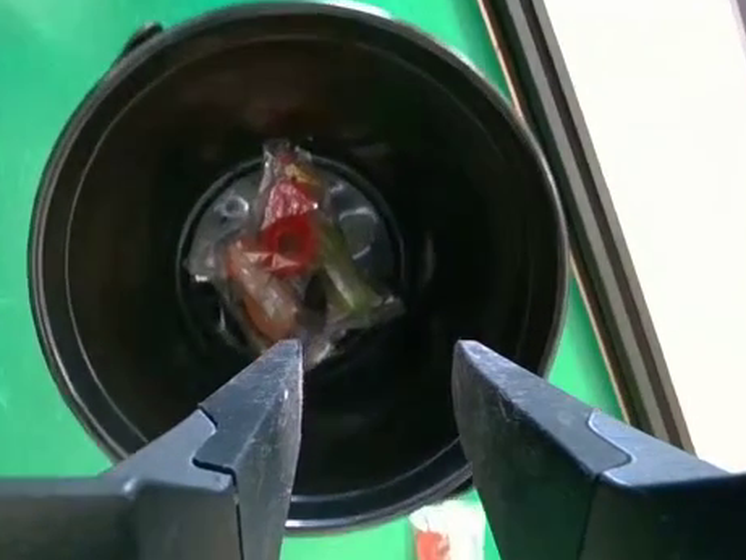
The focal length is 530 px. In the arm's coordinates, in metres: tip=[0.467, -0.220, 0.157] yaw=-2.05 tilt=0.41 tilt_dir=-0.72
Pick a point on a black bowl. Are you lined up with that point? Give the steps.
Black bowl: pixel (313, 73)
Where the gripper would land: (335, 334)
Error right in the picture ≈ -0.014 m
Error up in the picture ≈ 0.088 m
Picture right, in the arm's axes = (cos(yaw), sin(yaw)) = (cos(-2.05), sin(-2.05)) = (-0.461, -0.887)
Picture up, in the arm's axes = (-sin(yaw), cos(yaw)) = (0.887, -0.461)
Move = error right × picture right + error up × picture up = -0.014 × (-0.461, -0.887) + 0.088 × (0.887, -0.461) = (0.085, -0.028) m
New position = tip + move = (0.467, -0.220) + (0.085, -0.028) = (0.552, -0.248) m
Length of the move = √(0.085² + (-0.028)²) = 0.089 m
Lined up (within 0.02 m)? 0.089 ≥ 0.02, so no
